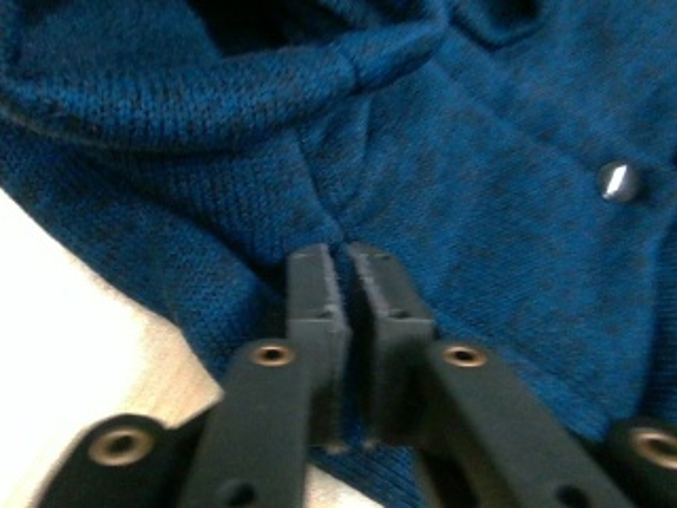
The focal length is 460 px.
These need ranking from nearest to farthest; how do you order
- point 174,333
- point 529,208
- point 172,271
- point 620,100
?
point 172,271, point 174,333, point 529,208, point 620,100

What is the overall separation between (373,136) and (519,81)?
0.192ft

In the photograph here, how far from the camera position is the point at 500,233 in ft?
0.401

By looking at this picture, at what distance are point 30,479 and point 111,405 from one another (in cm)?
2.1

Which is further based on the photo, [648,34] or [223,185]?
[648,34]

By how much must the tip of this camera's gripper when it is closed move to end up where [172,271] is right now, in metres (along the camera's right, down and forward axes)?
(-0.031, -0.004, -0.029)

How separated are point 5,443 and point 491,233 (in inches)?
4.84

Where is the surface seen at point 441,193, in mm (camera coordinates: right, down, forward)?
(26, -15, 120)

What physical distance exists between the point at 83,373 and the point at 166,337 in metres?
0.019

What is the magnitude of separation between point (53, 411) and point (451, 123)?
12.1 cm

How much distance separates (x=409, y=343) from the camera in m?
0.075

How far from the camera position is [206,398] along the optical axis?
106mm

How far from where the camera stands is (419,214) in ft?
0.375

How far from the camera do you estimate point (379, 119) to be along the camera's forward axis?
0.121 meters

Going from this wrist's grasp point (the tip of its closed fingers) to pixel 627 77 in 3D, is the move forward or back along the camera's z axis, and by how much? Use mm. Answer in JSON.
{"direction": "forward", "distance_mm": 50}

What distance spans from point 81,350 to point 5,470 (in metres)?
0.028

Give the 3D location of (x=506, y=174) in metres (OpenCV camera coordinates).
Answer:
(0.046, -0.022, 0.131)

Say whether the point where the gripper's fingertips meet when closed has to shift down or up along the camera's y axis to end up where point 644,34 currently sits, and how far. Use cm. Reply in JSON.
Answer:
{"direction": "up", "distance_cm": 8.5}

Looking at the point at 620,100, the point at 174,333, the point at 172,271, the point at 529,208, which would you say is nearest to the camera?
the point at 172,271

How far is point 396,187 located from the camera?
0.374 ft

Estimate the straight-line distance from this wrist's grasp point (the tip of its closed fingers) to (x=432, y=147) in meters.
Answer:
0.044

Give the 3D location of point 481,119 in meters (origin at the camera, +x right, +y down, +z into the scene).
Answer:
(0.040, -0.038, 0.135)

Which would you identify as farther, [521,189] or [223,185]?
[521,189]

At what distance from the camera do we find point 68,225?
0.090 metres

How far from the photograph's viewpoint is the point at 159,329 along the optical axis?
0.106 m

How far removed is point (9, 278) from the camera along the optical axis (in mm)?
98

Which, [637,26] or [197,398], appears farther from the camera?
[637,26]
